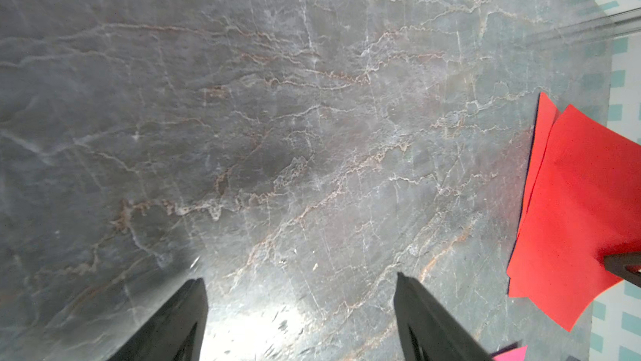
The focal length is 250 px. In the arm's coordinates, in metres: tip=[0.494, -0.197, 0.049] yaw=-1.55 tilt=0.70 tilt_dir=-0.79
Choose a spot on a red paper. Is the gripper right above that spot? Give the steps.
Red paper: pixel (590, 216)
Spot straight below the gripper: (262, 264)
Offset right in the image ~ 0.352 m
Offset up in the image ~ -0.014 m (measured in the arm's xy plane; from this camera angle, the point appears above the landing spot)
Image right, in the arm's axes = (cos(yaw), sin(yaw)) = (cos(-1.55), sin(-1.55)) = (0.021, -1.000)
Image up, in the arm's axes = (-sin(yaw), cos(yaw)) = (1.000, 0.021)
Move = offset right * image right + offset up * image up = 0.352 * (0.021, -1.000) + (-0.014) * (1.000, 0.021) = (-0.007, -0.352) m
Target = tip + move = (0.494, -0.197) + (-0.007, -0.352) = (0.487, -0.549) m
Length of the move = sqrt((-0.007)**2 + (-0.352)**2) = 0.352 m
Lined up (within 0.02 m)? 0.352 >= 0.02, so no
